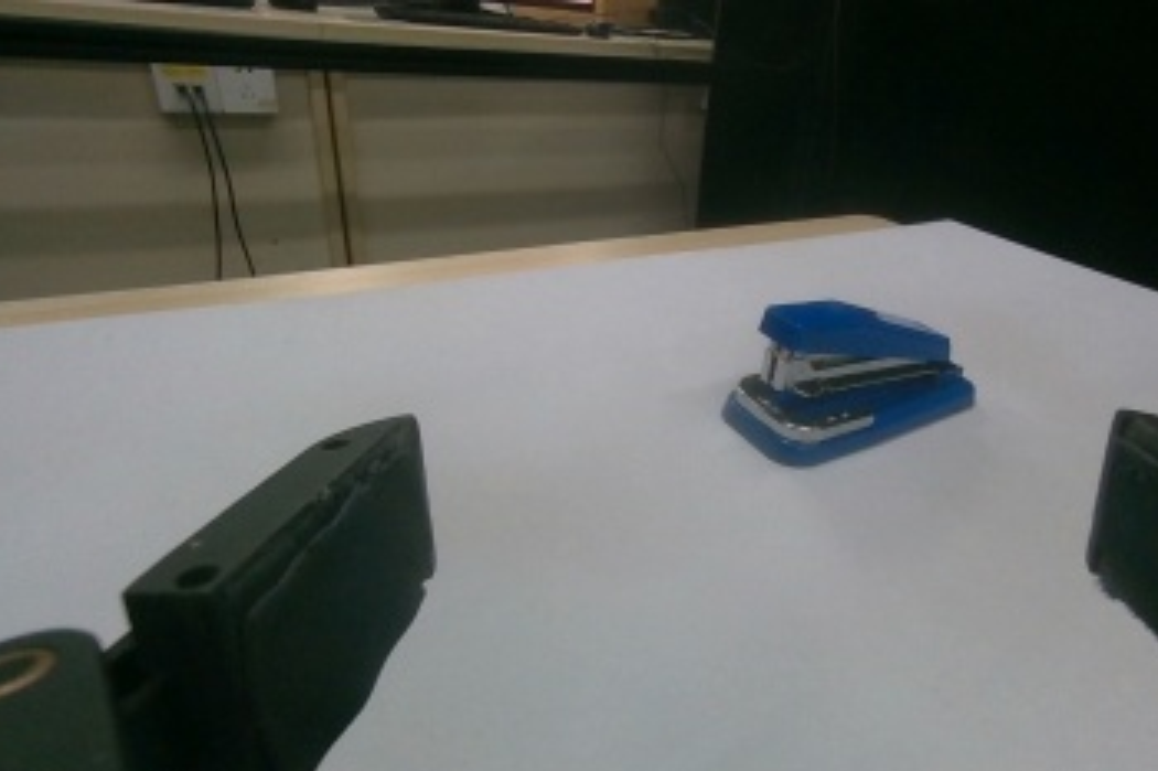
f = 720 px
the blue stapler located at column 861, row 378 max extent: 11.0 centimetres
